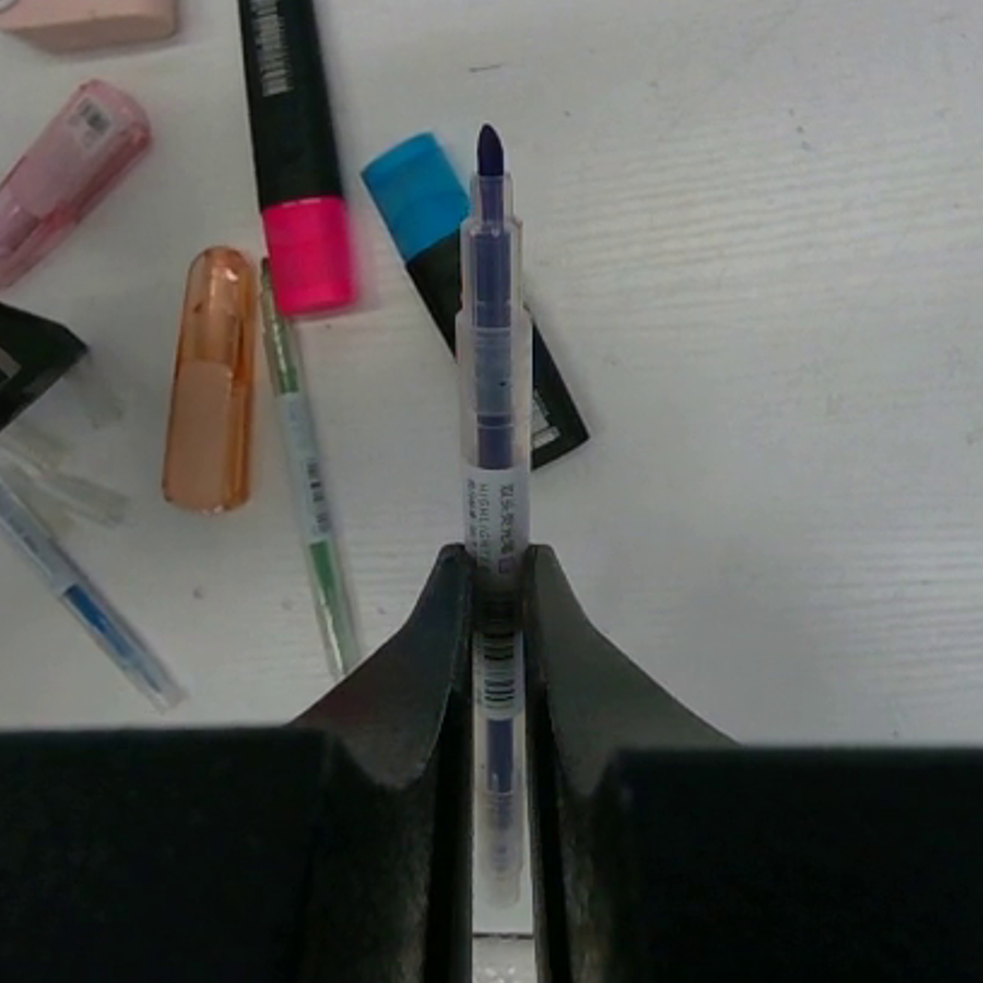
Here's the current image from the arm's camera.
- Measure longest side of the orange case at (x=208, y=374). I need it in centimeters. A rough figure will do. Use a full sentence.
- Measured along its longest side, the orange case at (x=208, y=374) is about 9 cm.
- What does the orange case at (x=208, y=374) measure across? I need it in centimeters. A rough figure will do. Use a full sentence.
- From the image, the width of the orange case at (x=208, y=374) is estimated at 3 cm.
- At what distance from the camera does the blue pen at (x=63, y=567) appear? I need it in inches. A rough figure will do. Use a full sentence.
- From where the picture was taken, the blue pen at (x=63, y=567) is about 13 in away.
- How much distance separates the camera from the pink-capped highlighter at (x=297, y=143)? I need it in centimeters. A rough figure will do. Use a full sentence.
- From where the picture was taken, the pink-capped highlighter at (x=297, y=143) is about 29 cm away.
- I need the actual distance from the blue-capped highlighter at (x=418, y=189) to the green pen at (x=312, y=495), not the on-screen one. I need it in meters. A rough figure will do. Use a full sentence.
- As the crow flies, the blue-capped highlighter at (x=418, y=189) to the green pen at (x=312, y=495) is 0.10 m.
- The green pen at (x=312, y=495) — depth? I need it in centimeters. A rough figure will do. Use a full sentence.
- The range from the camera to the green pen at (x=312, y=495) is 31 cm.
